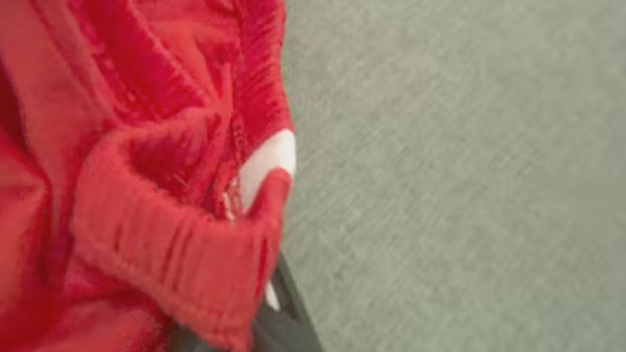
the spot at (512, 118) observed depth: 0.18 m
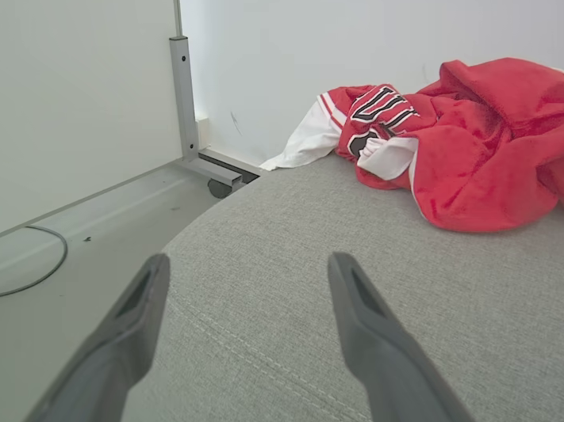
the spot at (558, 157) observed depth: 0.29 m
